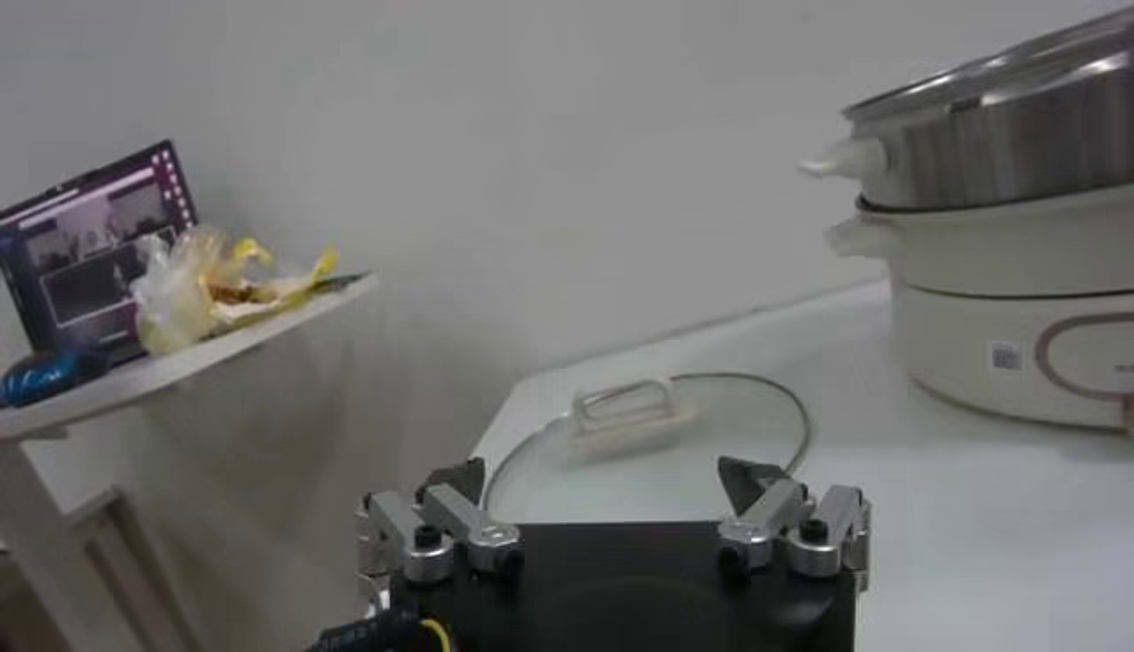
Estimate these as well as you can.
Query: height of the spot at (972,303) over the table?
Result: 8.8 centimetres
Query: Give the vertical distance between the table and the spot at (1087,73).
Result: 20.9 centimetres
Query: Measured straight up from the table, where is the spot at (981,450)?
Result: 0.0 centimetres
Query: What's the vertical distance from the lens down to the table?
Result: 24.8 centimetres
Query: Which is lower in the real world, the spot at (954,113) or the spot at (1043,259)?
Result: The spot at (1043,259)
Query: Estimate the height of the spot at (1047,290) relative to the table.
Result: 9.8 centimetres
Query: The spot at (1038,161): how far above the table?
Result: 17.1 centimetres
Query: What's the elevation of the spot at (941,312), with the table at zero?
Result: 7.9 centimetres
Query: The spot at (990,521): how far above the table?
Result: 0.0 centimetres
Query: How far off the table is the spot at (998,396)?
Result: 2.6 centimetres
